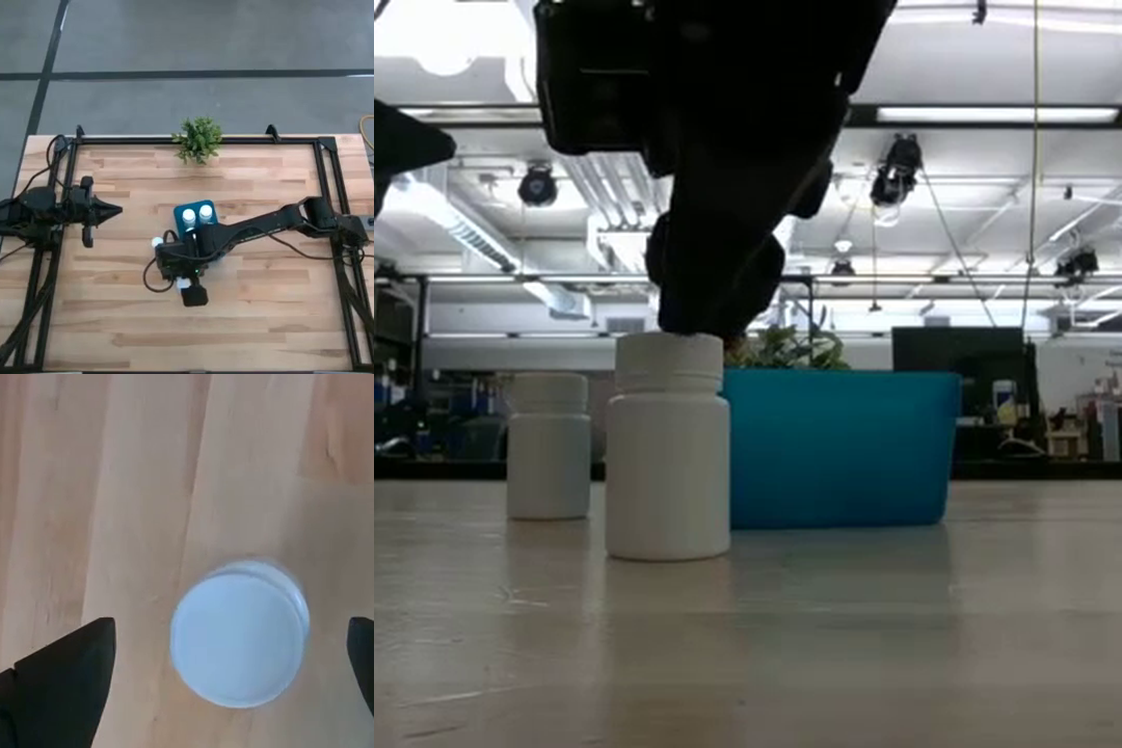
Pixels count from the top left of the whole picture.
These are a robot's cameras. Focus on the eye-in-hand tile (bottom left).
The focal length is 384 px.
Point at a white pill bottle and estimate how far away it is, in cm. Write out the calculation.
Position in the image: (240, 637)
Edge pixels: (177, 605), (302, 659)
Size in the image = √((302 - 177)² + (659 - 605)²) = 136 px
Physical size ≈ 3.5 cm
Depth = focal length × physical size / size in the image = 384 × 3.5 / 136 = 9.9 cm
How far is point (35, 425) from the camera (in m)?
0.186
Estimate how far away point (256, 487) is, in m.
0.164
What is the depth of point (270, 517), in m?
0.164
